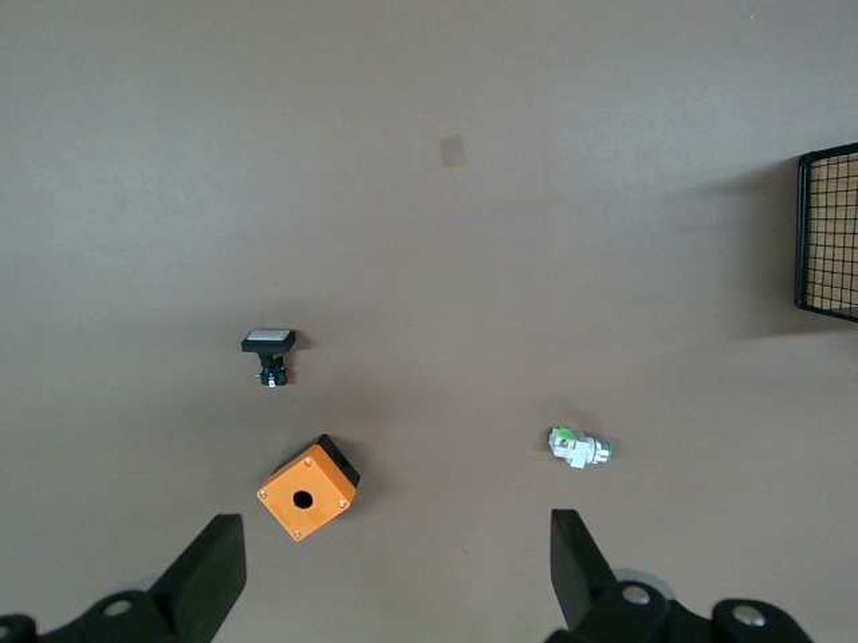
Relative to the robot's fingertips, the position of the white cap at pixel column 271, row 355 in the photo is higher.
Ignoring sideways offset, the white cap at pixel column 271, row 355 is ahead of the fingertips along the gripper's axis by 397 mm.
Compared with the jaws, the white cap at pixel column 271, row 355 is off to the left.
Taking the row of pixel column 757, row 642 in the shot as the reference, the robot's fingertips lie above it.
